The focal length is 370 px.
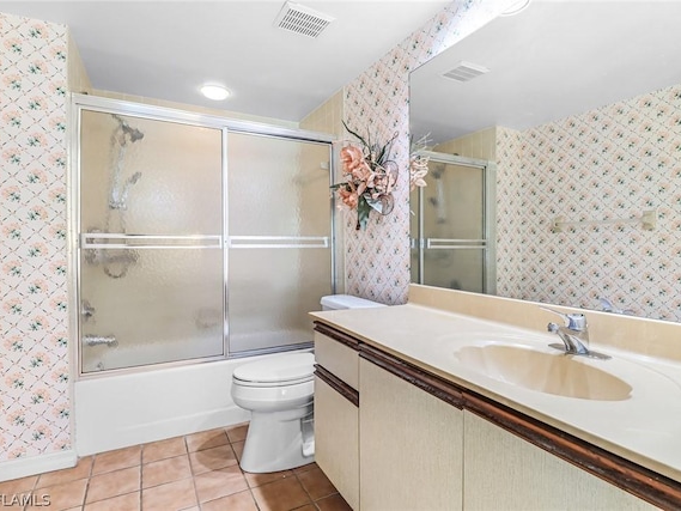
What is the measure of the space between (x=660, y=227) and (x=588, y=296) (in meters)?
0.27

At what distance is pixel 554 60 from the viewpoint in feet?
4.18

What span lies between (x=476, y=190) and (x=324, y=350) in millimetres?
931

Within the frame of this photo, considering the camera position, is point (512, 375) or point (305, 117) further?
point (305, 117)

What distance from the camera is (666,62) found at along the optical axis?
0.99 m

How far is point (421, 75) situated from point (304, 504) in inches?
80.1

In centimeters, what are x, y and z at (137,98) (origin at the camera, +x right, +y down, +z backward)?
(-151, -117, -281)

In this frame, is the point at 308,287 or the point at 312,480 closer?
the point at 312,480

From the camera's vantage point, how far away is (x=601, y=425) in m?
0.60

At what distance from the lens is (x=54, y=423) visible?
185 centimetres

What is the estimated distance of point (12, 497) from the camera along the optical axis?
1647 millimetres

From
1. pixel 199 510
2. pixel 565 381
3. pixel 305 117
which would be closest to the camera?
pixel 565 381

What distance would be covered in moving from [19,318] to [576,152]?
245cm

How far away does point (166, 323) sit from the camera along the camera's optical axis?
2.20 metres

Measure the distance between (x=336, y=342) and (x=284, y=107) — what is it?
2.20 m

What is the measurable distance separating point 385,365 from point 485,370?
1.00ft

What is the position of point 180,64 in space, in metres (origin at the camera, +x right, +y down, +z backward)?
(-0.97, -1.16, -2.27)

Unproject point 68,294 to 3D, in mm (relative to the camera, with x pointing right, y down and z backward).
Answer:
(-1344, 196, -1873)

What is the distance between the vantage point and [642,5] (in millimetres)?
1027

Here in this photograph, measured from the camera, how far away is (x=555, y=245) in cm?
128

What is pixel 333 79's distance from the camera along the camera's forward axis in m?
2.43

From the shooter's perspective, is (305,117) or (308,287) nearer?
(308,287)

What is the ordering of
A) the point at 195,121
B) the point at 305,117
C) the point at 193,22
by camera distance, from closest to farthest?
the point at 193,22
the point at 195,121
the point at 305,117
